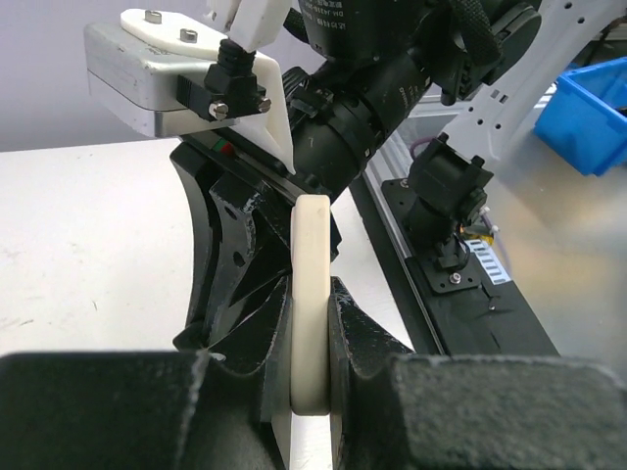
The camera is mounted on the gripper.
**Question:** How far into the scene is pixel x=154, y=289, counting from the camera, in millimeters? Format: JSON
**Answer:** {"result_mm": 446}

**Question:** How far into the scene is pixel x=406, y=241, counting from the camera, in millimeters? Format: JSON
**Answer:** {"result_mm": 523}

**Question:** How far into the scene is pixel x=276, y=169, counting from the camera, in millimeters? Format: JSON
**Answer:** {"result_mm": 170}

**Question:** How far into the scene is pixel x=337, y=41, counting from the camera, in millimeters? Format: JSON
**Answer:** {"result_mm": 173}

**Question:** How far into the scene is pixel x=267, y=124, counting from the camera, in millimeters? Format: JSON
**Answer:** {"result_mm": 154}

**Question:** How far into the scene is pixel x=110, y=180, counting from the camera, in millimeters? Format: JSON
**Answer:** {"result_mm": 540}

